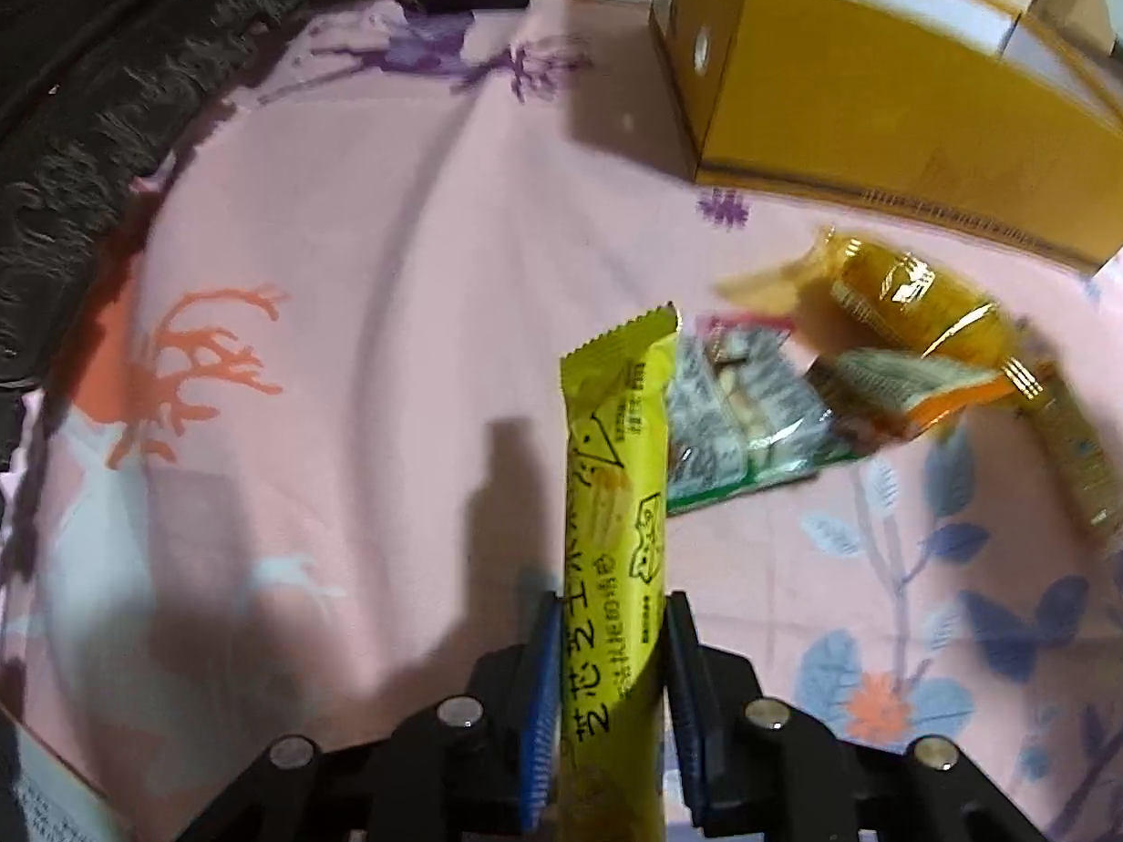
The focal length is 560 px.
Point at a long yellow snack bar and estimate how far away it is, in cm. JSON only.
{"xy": [612, 816], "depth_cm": 9.8}
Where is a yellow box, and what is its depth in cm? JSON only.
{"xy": [835, 67], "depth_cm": 17.9}
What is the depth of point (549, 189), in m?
0.241
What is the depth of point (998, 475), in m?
0.206
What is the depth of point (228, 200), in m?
0.219
